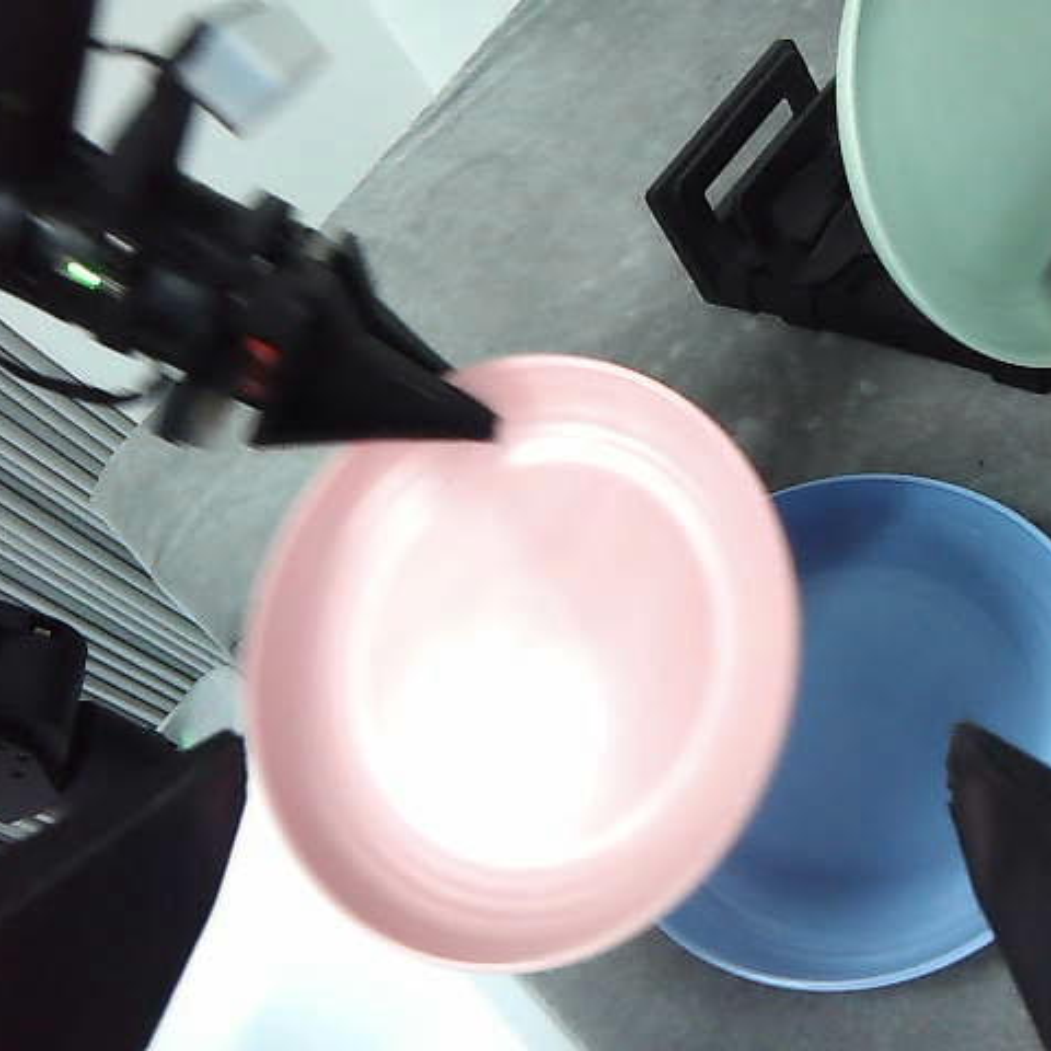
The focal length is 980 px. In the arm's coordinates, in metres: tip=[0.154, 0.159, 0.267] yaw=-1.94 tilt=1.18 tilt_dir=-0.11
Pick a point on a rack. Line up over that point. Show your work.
Rack: pixel (758, 198)
Spot straight below the gripper: below the image
Offset right in the image ≈ -0.009 m
Offset up in the image ≈ 0.385 m
Image right, in the arm's axes = (cos(yaw), sin(yaw)) = (cos(-1.94), sin(-1.94)) = (-0.361, -0.933)
Image up, in the arm's axes = (-sin(yaw), cos(yaw)) = (0.933, -0.361)
Move = offset right × image right + offset up × image up = -0.009 × (-0.361, -0.933) + 0.385 × (0.933, -0.361) = (0.362, -0.131) m
Target = tip + move = (0.154, 0.159) + (0.362, -0.131) = (0.516, 0.028) m
Length of the move = √(0.362² + (-0.131)²) = 0.385 m
Lined up before moving (within 0.02 m)? 0.385 ≥ 0.02, so no
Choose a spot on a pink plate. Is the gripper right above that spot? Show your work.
Pink plate: pixel (515, 655)
Spot straight below the gripper: below the image
Offset right in the image ≈ -0.113 m
Offset up in the image ≈ 0.130 m
Image right, in the arm's axes = (cos(yaw), sin(yaw)) = (cos(-1.94), sin(-1.94)) = (-0.361, -0.933)
Image up, in the arm's axes = (-sin(yaw), cos(yaw)) = (0.933, -0.361)
Move = offset right × image right + offset up × image up = -0.113 × (-0.361, -0.933) + 0.130 × (0.933, -0.361) = (0.162, 0.058) m
Target = tip + move = (0.154, 0.159) + (0.162, 0.058) = (0.316, 0.217) m
Length of the move = √(0.162² + 0.058²) = 0.172 m
Lined up (within 0.02 m)? 0.172 ≥ 0.02, so no
